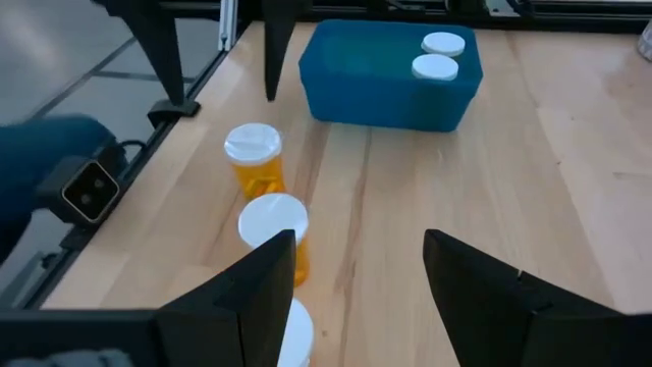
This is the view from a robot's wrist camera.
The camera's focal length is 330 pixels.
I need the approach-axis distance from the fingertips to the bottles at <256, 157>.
0.150 meters forward.
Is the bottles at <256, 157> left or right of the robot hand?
Easy: left.
